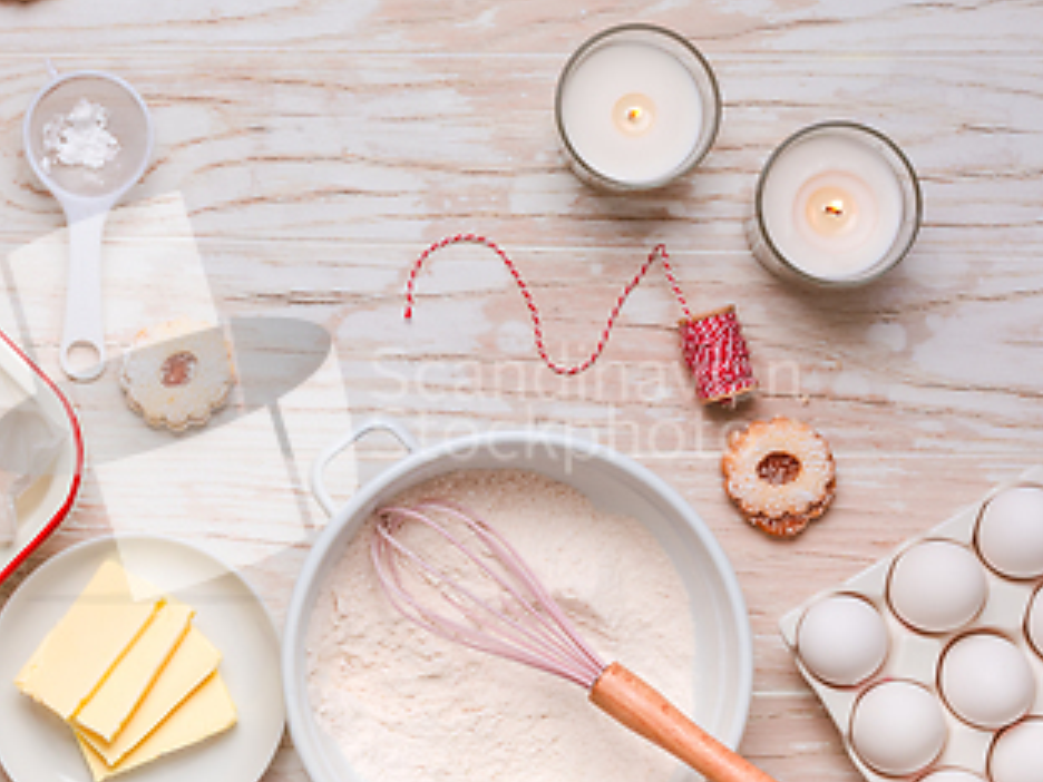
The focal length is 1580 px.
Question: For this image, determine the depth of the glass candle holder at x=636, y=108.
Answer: 0.703 meters from the camera.

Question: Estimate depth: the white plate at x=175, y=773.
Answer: Roughly 0.706 meters.

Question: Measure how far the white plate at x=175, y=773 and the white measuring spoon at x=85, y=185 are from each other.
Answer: ~0.269 meters

